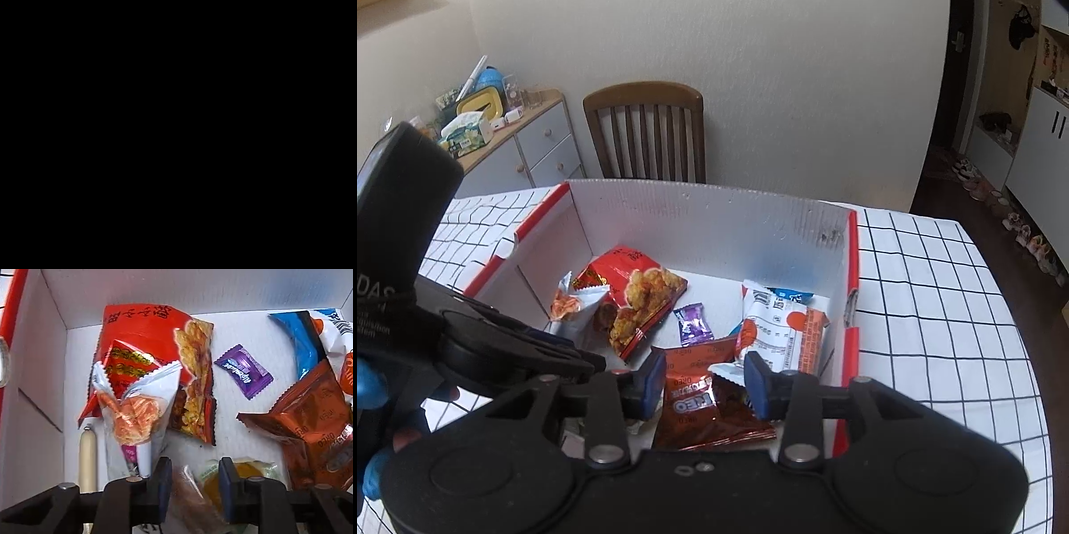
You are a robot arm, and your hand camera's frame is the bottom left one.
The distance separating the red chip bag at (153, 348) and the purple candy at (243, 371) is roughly 84 millimeters.
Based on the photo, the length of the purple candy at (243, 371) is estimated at 43 millimeters.
